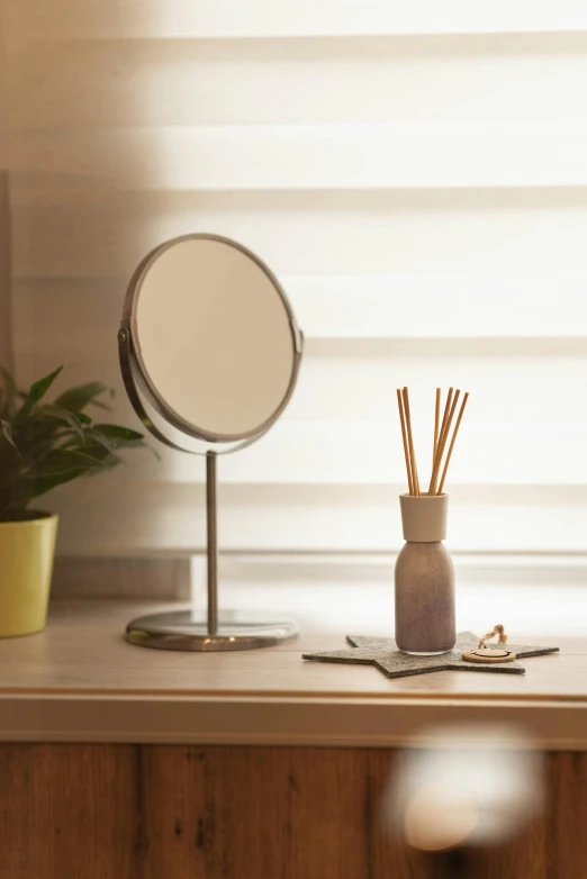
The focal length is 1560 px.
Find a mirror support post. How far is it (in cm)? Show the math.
Pixel: (213, 544)
Edge pixels: (210, 452), (213, 634)
Size in pixels = sqrt((213 - 210)^2 + (634 - 452)^2) = 182 px
Real size: about 17.0 cm
Depth = focal length * real size / size in pixels = 1560 * 17.0 / 182 = 145.7 cm
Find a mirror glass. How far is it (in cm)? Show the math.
Pixel: (213, 336)
Edge pixels: (179, 239), (249, 435)
Size in pixels = sqrt((249 - 179)^2 + (435 - 239)^2) = 208 px
Real size: about 19.2 cm
Depth = focal length * real size / size in pixels = 1560 * 19.2 / 208 = 144.0 cm
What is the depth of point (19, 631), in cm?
144.9
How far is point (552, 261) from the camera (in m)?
1.57
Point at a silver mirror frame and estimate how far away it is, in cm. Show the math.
Pixel: (142, 381)
Edge pixels: (179, 239), (213, 648)
Size in pixels = sqrt((213 - 179)^2 + (648 - 239)^2) = 410 px
Real size: about 37.2 cm
Depth = focal length * real size / size in pixels = 1560 * 37.2 / 410 = 141.5 cm
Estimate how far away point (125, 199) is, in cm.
158.4
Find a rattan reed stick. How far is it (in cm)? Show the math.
Pixel: (411, 443)
Edge pixels: (404, 388), (416, 494)
Size in pixels = sqrt((416 - 404)^2 + (494 - 388)^2) = 107 px
Real size: about 9.5 cm
Depth = focal length * real size / size in pixels = 1560 * 9.5 / 107 = 138.5 cm
